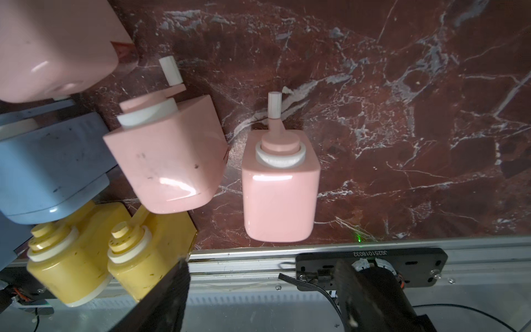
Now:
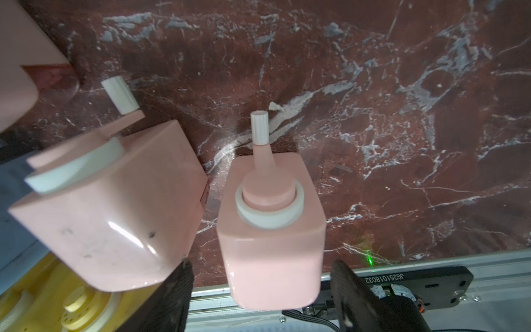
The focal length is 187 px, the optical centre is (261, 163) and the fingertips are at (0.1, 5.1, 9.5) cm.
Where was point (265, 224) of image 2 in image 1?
[277, 164]
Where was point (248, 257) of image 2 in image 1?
[262, 189]
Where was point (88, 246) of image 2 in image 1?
[152, 169]
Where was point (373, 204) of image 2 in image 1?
[362, 182]
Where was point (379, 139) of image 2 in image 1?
[369, 124]
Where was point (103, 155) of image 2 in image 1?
[167, 107]
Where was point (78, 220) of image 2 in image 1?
[150, 148]
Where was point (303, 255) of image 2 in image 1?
[303, 189]
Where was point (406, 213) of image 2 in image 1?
[390, 193]
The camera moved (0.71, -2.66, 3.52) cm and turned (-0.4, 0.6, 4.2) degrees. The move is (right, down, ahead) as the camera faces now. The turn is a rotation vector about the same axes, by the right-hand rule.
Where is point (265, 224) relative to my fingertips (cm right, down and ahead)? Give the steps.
Match in image 1: (277, 164)
Lens distortion: small
With the camera's turn undone = (277, 164) rotated by (0.4, -0.6, -4.2) degrees = (275, 162)
Parallax in y = 162 - 224 = -62 px
Pixels from centre = 162 - 163 = -1 px
Depth = (focal length · move down - pixels from centre · move ahead) / parallax = (187 · (-2.66) - (-1) · 3.52) / (-62) = (-497.42 - (-3.52)) / (-62) = -493.9 / (-62) = 8.0 cm
Right of the camera ≈ 0.2 cm
Down from the camera ≈ 2.4 cm
Offset = (right, down, depth) - fingertips = (0.2, 2.4, 8.0) - (0.1, 5.1, 9.5) = (0.1, -2.7, -1.5) cm
Would the fingertips close on that exact spot? no
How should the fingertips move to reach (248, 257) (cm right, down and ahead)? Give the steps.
Match in image 1: (262, 189)
Lens distortion: small
With the camera's turn undone = (262, 189) rotated by (0.4, -0.6, -4.2) degrees = (262, 188)
Parallax in y = 188 - 257 = -69 px
Pixels from centre = 188 - 163 = 25 px
Depth = (focal length · move down - pixels from centre · move ahead) / parallax = (187 · (-2.66) - 25 · 3.52) / (-69) = (-497.42 - 88) / (-69) = -585.42 / (-69) = 8.5 cm
Right of the camera ≈ -0.6 cm
Down from the camera ≈ 4.0 cm
Offset = (right, down, depth) - fingertips = (-0.6, 4.0, 8.5) - (0.1, 5.1, 9.5) = (-0.7, -1.1, -1.0) cm
Would the fingertips close on that exact spot? maybe
